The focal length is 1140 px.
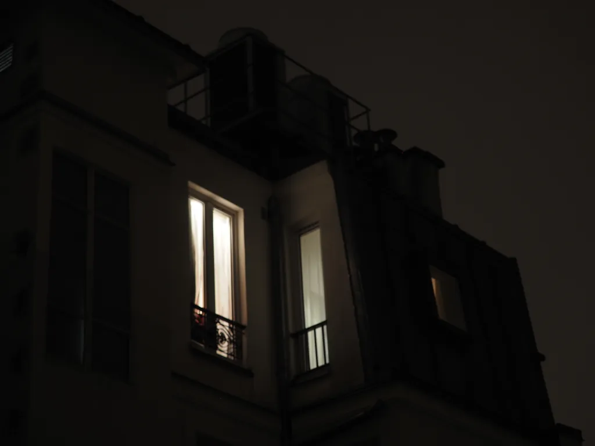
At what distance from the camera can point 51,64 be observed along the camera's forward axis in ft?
42.2

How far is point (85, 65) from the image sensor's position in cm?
1330

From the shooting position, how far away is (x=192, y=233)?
14367 mm

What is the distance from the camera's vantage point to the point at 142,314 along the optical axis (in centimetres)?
1237

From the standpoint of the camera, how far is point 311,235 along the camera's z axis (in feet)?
50.4

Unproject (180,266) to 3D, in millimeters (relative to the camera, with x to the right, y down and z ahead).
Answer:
(-1389, 523, 13633)

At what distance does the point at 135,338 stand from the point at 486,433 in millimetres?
5146

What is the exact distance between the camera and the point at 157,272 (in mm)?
12844

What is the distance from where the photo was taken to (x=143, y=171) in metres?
13.3

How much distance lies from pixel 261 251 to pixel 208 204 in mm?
959

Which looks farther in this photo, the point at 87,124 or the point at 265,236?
the point at 265,236

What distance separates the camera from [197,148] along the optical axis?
14.8 meters

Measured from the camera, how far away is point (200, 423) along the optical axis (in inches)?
508

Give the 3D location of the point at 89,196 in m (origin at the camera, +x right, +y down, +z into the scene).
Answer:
(-2.25, -0.29, 12.41)

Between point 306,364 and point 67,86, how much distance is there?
4586 millimetres

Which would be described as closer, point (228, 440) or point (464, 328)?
point (228, 440)

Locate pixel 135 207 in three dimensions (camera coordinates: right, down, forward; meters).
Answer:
(-1.84, -0.17, 12.93)

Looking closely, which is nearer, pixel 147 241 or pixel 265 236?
pixel 147 241

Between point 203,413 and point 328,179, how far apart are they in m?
3.83

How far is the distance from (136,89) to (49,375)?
14.3ft

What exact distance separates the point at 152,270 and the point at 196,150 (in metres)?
2.51
